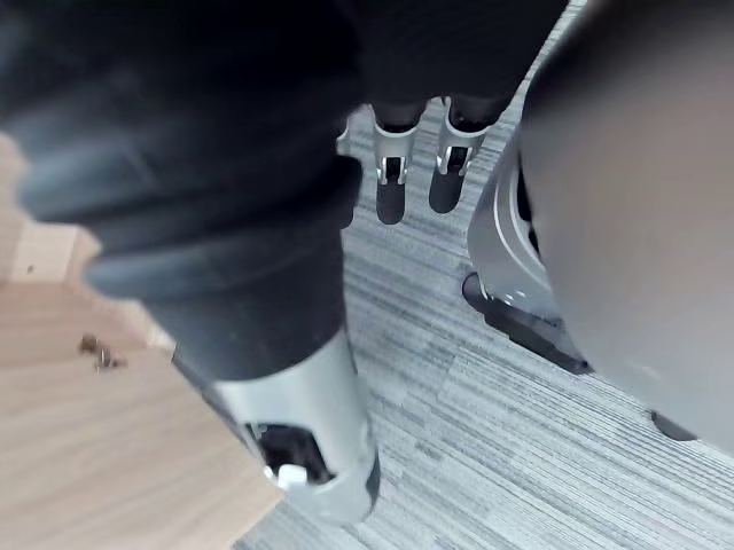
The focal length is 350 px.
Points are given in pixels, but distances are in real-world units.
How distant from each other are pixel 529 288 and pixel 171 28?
20.1 centimetres

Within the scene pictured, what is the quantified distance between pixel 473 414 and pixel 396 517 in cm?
23.9

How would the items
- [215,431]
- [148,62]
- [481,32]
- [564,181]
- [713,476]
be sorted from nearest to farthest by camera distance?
1. [148,62]
2. [481,32]
3. [564,181]
4. [713,476]
5. [215,431]

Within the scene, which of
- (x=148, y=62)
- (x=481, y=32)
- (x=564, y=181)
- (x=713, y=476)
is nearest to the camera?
(x=148, y=62)

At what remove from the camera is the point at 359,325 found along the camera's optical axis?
0.653 meters

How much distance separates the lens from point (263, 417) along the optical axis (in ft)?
0.222

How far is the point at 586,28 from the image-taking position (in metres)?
0.070

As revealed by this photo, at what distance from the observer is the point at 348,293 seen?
0.664 metres

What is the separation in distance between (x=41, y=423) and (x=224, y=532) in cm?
31.0

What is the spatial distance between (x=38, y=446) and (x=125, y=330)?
1.111ft

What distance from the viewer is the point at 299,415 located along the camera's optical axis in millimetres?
68

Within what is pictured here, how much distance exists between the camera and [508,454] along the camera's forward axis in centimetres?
54.5

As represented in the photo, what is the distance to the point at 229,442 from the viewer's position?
0.665 metres

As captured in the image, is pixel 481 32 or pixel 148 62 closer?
pixel 148 62

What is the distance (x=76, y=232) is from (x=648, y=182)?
1.097 m

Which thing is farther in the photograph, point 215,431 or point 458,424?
point 215,431

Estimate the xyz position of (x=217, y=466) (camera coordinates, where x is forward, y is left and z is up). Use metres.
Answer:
(0.604, 0.240, -0.311)

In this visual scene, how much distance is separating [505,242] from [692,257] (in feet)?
0.290

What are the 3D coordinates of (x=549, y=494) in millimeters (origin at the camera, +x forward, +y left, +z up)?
(521, -293, -311)

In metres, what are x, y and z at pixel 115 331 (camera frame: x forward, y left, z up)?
(0.757, 0.522, -0.095)

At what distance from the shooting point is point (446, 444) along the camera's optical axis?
584 millimetres

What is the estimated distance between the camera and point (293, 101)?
1.76 inches

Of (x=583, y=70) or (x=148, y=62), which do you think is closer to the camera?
(x=148, y=62)
